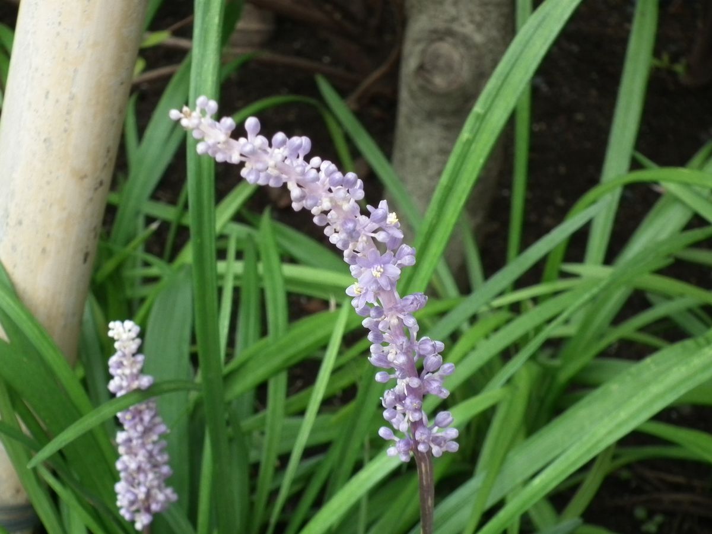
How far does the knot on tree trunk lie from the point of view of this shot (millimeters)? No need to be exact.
708
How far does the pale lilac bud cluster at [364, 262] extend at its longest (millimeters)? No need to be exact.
123
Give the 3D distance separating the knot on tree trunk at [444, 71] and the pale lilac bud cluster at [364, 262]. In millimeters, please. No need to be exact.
341
